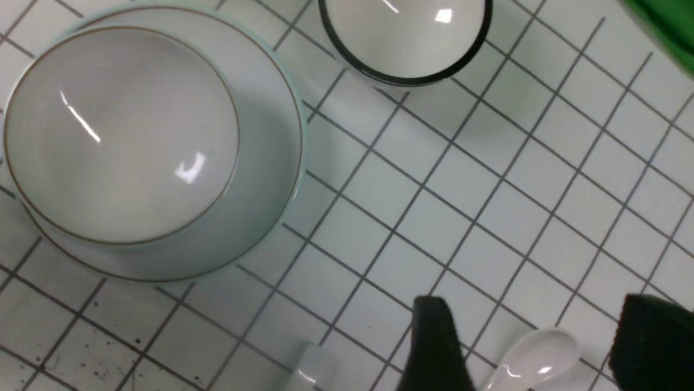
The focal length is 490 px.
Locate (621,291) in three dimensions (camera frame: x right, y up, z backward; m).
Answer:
(0.201, -0.067, -0.377)

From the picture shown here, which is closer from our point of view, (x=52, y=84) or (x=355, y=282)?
(x=52, y=84)

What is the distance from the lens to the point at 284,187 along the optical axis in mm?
322

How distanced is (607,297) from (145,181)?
33.9 cm

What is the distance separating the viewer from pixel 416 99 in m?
0.357

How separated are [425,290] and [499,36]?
7.77 inches

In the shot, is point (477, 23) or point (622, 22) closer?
point (477, 23)

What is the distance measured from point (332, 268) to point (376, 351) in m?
0.065

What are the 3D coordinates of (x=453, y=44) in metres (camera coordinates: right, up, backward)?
(0.062, 0.104, -0.320)

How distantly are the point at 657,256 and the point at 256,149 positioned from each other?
1.034 ft

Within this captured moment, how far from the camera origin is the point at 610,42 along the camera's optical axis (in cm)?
38.5

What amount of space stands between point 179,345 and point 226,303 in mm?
39

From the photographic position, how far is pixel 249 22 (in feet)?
1.113

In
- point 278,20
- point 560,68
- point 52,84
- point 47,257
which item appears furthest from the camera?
point 560,68

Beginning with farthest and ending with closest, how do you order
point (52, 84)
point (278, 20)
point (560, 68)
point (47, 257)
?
point (560, 68) > point (278, 20) > point (47, 257) > point (52, 84)

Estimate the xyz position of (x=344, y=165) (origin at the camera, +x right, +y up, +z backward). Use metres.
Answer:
(-0.009, 0.028, -0.346)

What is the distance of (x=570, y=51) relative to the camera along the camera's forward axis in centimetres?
37.9

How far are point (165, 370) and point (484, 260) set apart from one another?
0.756 ft

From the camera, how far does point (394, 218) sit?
350 millimetres

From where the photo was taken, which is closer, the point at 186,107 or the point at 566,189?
the point at 186,107

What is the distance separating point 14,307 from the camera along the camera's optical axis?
306mm

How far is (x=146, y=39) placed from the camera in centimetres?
28.6

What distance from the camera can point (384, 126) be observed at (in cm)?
35.2
